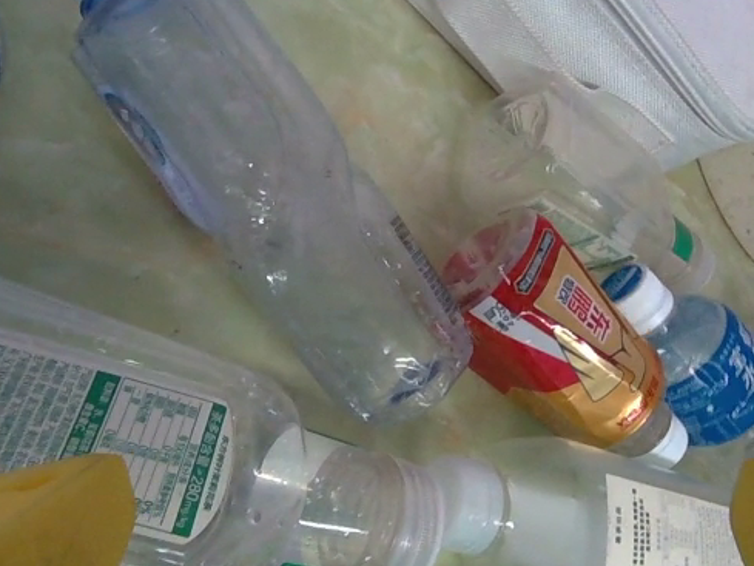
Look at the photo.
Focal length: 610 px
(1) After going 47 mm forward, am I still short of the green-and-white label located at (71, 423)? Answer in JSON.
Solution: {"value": false}
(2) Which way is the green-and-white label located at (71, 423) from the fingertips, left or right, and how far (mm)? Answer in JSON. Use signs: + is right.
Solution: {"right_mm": -73}
